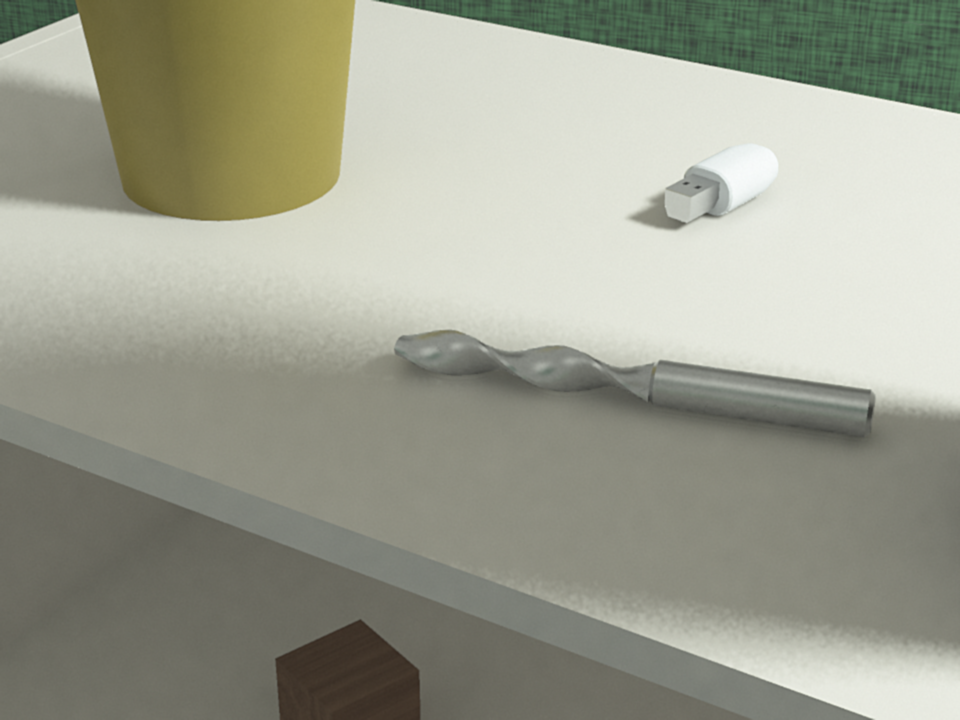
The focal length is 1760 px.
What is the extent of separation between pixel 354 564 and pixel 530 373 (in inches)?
2.37

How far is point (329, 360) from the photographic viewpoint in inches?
14.65

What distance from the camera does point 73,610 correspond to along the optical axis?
0.62 meters

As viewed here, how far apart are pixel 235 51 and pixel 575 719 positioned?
26.7cm

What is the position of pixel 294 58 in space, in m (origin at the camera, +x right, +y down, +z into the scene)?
(-0.044, -0.071, 0.415)

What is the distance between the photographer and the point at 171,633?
0.61 metres

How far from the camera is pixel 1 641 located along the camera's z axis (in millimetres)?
604

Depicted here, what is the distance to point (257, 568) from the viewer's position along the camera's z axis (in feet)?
2.12

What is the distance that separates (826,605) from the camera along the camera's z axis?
0.978 ft

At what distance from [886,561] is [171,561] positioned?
39.0 centimetres

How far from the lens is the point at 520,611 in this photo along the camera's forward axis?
0.996ft

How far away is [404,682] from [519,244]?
17.9 centimetres

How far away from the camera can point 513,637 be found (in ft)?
2.00

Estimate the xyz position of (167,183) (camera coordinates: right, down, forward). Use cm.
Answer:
(-7.6, -4.3, 42.9)

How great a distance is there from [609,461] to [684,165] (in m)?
0.15

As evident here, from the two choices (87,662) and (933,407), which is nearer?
(933,407)

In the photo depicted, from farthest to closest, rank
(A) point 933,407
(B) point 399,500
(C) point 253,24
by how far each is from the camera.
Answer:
1. (C) point 253,24
2. (A) point 933,407
3. (B) point 399,500

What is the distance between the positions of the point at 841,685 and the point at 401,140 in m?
0.24

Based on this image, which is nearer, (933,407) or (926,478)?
(926,478)

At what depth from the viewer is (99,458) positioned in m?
0.35

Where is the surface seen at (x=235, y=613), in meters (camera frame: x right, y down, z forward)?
(-0.087, 0.090, 0.622)

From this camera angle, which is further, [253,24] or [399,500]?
[253,24]

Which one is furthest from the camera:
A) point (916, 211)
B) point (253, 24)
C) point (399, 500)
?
point (916, 211)
